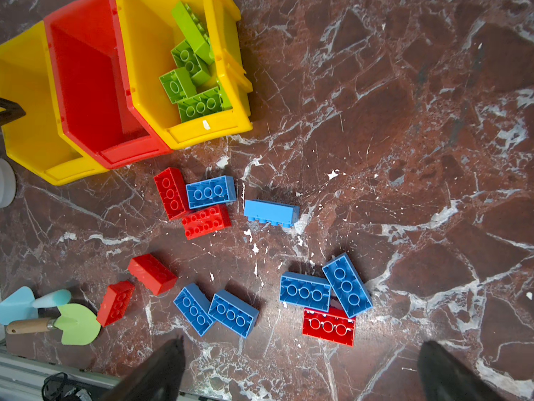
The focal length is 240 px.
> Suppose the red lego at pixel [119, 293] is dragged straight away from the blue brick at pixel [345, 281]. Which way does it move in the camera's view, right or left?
Left.
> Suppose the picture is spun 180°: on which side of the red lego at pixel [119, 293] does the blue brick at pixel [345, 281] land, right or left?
Left.
